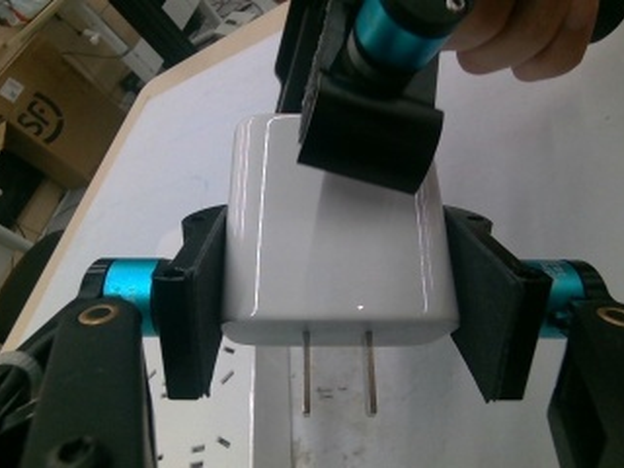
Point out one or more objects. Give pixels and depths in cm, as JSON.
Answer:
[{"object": "white USB charger", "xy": [334, 242], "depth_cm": 9.3}]

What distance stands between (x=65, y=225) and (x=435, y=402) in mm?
2534

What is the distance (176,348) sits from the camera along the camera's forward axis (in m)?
0.077

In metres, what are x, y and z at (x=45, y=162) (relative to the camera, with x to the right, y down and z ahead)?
(-1.481, -0.396, 2.282)

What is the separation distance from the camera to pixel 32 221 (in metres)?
2.328

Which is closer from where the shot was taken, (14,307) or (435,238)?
(435,238)

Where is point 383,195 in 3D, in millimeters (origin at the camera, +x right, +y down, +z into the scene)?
(16, -9, 98)

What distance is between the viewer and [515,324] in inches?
2.88

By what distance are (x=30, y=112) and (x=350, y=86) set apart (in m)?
2.570

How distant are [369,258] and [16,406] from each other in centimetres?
6.8

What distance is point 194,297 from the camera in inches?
2.93

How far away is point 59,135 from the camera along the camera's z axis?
7.326 feet

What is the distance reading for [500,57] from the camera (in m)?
0.153

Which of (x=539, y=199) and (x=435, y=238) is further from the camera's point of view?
(x=539, y=199)

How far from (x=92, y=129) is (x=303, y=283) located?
271.0 centimetres

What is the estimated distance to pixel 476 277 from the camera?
85 millimetres

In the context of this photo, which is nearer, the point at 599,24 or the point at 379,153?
the point at 379,153

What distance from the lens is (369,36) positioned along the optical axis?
0.090 meters
